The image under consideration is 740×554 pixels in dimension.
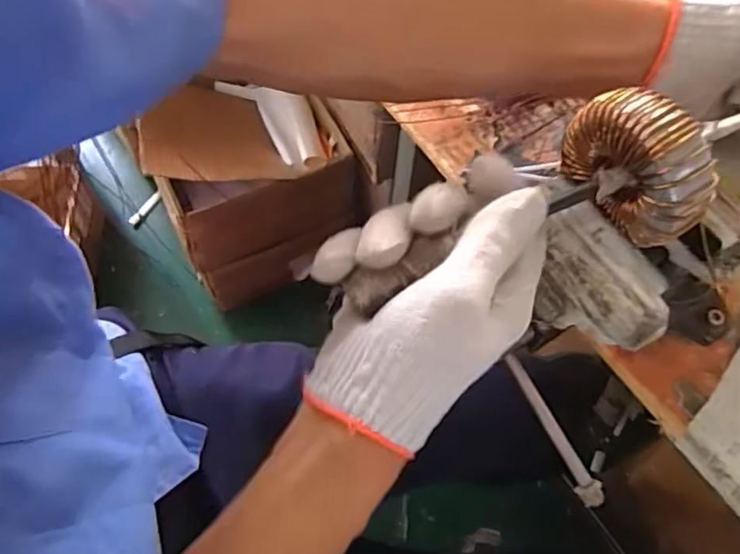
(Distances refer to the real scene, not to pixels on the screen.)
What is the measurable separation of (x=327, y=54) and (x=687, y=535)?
903 millimetres

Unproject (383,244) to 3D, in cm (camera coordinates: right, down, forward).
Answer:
(0.7, -1.5, 28.8)

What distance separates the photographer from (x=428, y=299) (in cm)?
26.9

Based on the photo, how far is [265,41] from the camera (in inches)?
12.25

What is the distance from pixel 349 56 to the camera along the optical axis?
0.321 m

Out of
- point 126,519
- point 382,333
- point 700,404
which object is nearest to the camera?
point 382,333

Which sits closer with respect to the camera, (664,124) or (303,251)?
(664,124)

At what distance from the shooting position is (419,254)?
301mm

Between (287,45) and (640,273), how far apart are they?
8.51 inches

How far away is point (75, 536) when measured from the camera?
34.1 cm

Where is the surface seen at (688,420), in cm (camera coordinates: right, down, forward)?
(21.3, 9.6, 40.5)

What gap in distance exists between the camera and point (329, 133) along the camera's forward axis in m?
1.080

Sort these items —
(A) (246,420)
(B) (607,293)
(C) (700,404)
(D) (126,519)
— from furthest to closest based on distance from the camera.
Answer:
(A) (246,420), (C) (700,404), (D) (126,519), (B) (607,293)

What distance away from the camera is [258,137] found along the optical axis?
1081 millimetres

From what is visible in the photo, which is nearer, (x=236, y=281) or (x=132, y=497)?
(x=132, y=497)

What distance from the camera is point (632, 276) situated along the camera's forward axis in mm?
310

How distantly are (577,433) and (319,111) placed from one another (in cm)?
76.8

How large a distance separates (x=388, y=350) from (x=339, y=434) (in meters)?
0.045

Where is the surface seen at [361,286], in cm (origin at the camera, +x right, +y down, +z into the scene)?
(-0.4, 0.5, 30.0)

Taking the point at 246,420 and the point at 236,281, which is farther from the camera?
the point at 236,281

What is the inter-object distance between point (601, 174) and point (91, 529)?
1.126 feet

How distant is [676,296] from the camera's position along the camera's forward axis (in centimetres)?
41.3

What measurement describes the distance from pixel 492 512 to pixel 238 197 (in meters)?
0.691
